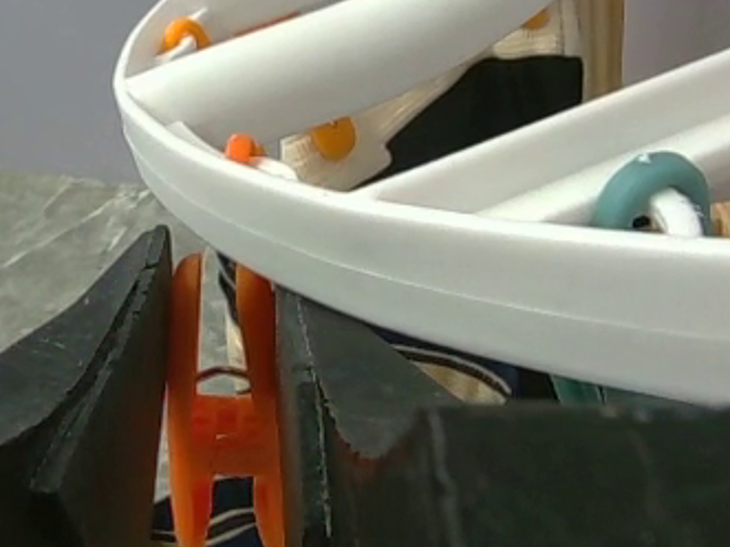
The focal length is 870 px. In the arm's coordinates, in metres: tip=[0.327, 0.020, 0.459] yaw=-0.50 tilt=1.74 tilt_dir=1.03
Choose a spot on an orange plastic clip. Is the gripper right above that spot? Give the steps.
Orange plastic clip: at (226, 440)
Going straight down, the gripper lands at: (222, 254)
Error right in the image ≈ -0.003 m
Error up in the image ≈ -0.026 m
Image right, in the arm's axes = (cos(yaw), sin(yaw)) = (cos(-0.50), sin(-0.50)) = (0.878, -0.479)
Image up, in the arm's axes = (-sin(yaw), cos(yaw)) = (0.479, 0.878)
Move = error right × image right + error up × image up = -0.003 × (0.878, -0.479) + (-0.026) × (0.479, 0.878) = (-0.015, -0.021) m
New position = tip + move = (0.327, 0.020) + (-0.015, -0.021) = (0.312, -0.001) m
Distance to move = √((-0.015)² + (-0.021)²) = 0.026 m
Lined up (within 0.02 m)? 0.026 ≥ 0.02, so no
